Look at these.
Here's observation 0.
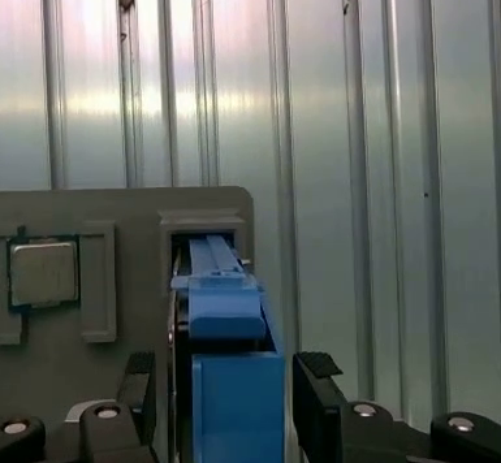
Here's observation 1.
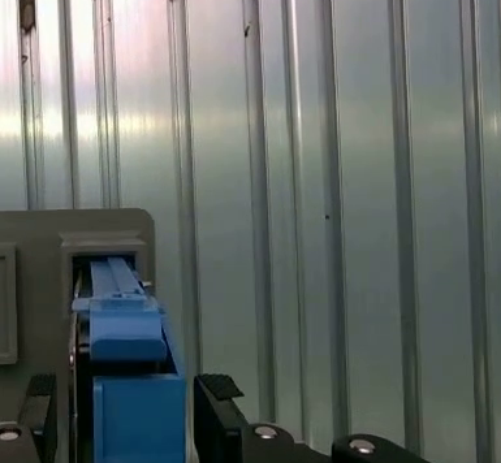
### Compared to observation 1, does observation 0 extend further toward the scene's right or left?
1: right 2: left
2: left

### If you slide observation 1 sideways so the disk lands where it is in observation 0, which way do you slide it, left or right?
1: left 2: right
2: right

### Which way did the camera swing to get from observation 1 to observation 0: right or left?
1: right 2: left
2: left

